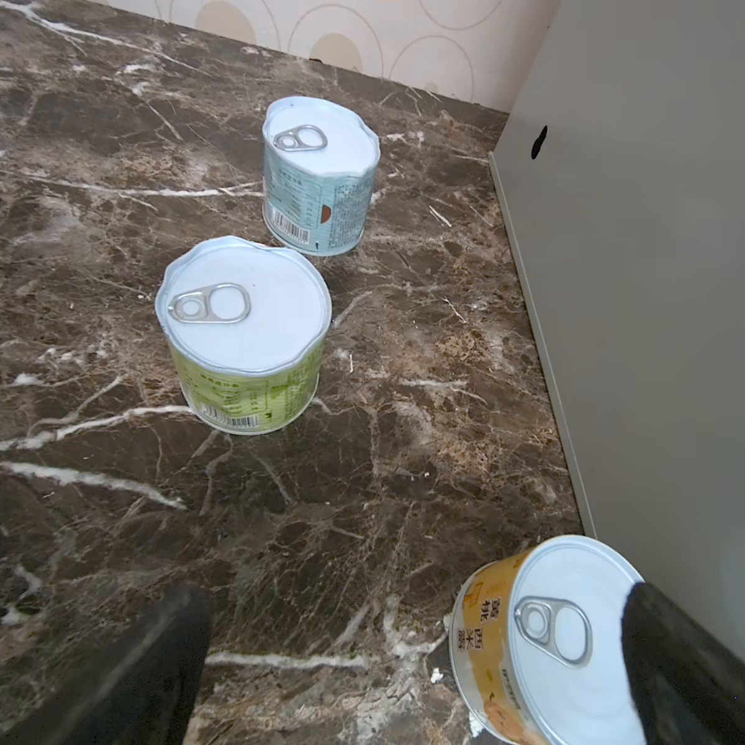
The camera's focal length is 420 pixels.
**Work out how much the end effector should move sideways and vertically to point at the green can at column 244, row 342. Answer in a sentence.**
To aim the arm at the green can at column 244, row 342, jog it 2.8in left and 0.6in up.

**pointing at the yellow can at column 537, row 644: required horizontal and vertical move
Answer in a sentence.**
To point right at the yellow can at column 537, row 644, I need to shift 1.9in right and 2.7in down.

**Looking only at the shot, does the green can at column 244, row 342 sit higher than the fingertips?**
Yes.

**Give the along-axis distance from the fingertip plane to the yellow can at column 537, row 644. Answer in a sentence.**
The axial distance from the jaws to the yellow can at column 537, row 644 is 1.4in.

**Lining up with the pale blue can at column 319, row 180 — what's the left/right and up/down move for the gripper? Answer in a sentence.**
For a straight-on approach to the pale blue can at column 319, row 180, shift the end effector 2.1in left and 2.8in up.

